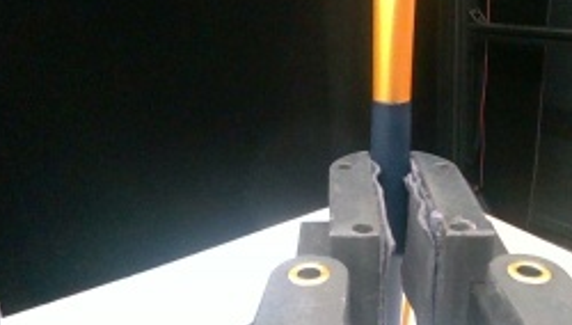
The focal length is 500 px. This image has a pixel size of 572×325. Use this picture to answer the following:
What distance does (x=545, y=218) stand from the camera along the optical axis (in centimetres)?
152.2

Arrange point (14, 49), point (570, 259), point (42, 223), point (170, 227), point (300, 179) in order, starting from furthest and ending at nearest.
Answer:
1. point (300, 179)
2. point (170, 227)
3. point (42, 223)
4. point (14, 49)
5. point (570, 259)

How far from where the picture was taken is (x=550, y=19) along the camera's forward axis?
132.4cm

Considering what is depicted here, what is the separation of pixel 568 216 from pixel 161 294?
1.43 metres

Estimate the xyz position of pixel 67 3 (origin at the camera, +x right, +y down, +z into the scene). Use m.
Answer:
(-0.394, -0.290, 0.958)

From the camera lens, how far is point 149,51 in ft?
3.45

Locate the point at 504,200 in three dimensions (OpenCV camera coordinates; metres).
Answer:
(0.676, 0.117, 1.467)

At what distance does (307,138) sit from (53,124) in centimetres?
57.7

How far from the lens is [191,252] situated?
123.1cm

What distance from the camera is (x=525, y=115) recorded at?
4.427 ft

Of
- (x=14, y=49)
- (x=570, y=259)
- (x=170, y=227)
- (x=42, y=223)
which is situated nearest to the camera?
(x=570, y=259)

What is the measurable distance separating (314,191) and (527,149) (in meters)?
0.64

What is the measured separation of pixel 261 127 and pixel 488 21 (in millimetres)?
663

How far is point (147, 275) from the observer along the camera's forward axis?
1.480 ft

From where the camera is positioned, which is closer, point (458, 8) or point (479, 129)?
point (458, 8)

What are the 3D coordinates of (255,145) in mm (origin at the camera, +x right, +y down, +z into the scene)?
(-71, -41, 1230)

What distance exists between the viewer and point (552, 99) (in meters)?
1.40

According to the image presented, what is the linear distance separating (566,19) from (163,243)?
3.958ft

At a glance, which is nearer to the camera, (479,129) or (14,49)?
(14,49)

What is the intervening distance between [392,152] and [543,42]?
1164 millimetres

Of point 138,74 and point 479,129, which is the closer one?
point 138,74

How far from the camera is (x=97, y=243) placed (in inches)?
43.95

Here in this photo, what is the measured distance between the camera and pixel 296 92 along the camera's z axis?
4.071 feet
